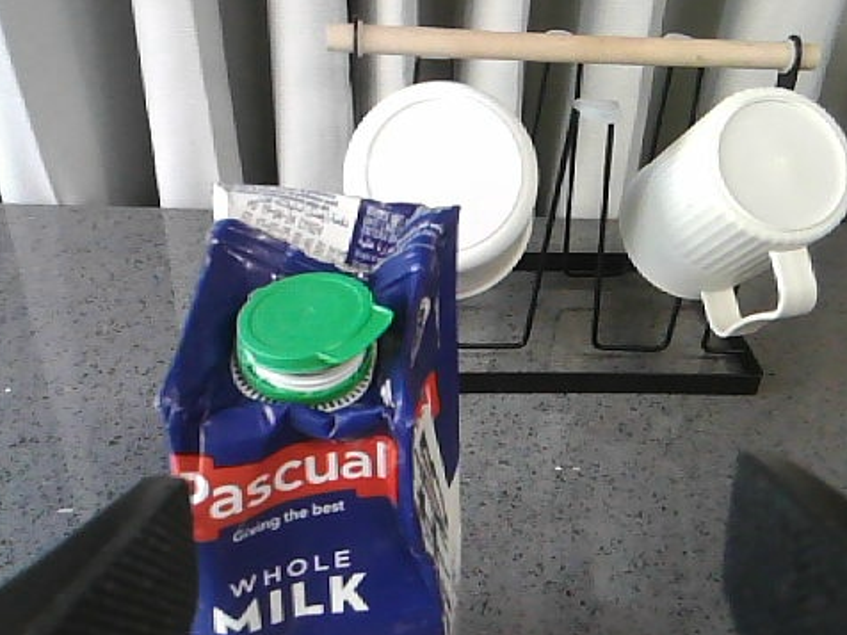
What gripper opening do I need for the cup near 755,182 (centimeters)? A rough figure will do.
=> About 11 cm
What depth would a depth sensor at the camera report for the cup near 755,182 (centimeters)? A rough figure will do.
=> About 38 cm
